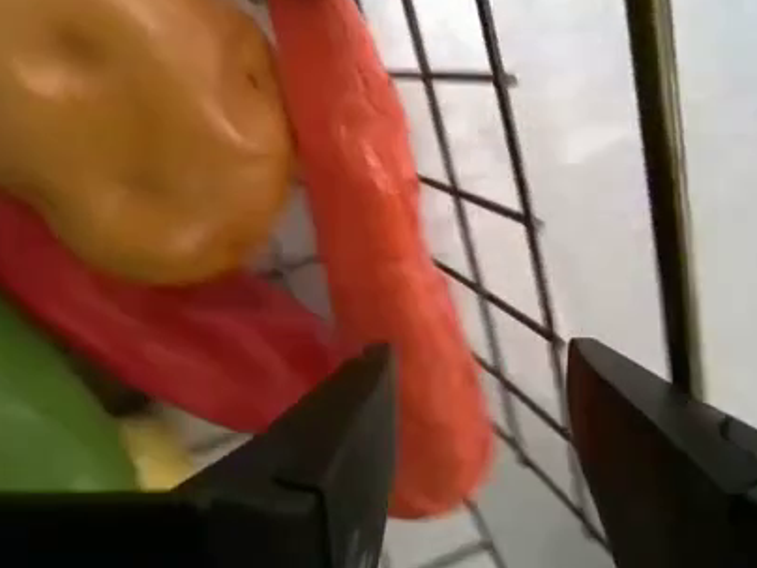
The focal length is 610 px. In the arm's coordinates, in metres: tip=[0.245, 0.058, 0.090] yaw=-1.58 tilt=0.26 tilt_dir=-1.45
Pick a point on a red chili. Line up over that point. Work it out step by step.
Red chili: at (220, 345)
Going straight down, the gripper lands at: (421, 284)
Gap right in the picture ≈ -0.052 m
Gap up in the picture ≈ -0.023 m
Picture right, in the arm's axes = (cos(yaw), sin(yaw)) = (cos(-1.58), sin(-1.58)) = (-0.009, -1.000)
Picture up, in the arm's axes = (-sin(yaw), cos(yaw)) = (1.000, -0.009)
Move = gap right × picture right + gap up × picture up = -0.052 × (-0.009, -1.000) + (-0.023) × (1.000, -0.009) = (-0.023, 0.052) m
Target = tip + move = (0.245, 0.058) + (-0.023, 0.052) = (0.222, 0.110) m
Distance to move = √((-0.023)² + 0.052²) = 0.057 m
Lined up already (within 0.02 m)? 0.057 ≥ 0.02, so no
